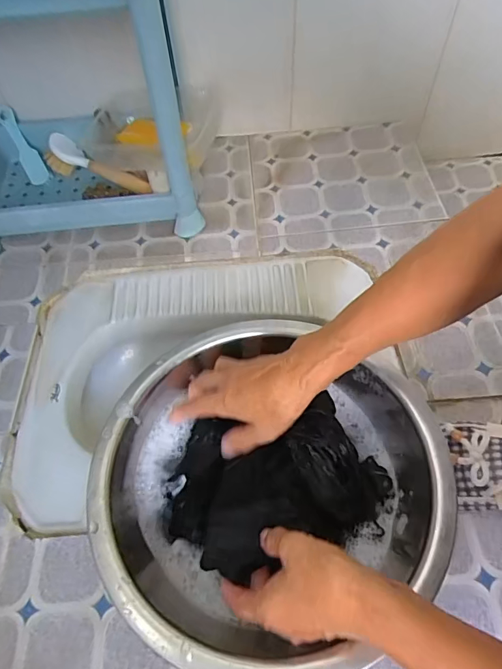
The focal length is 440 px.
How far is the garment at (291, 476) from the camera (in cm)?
43.6
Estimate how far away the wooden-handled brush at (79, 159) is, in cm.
75.6
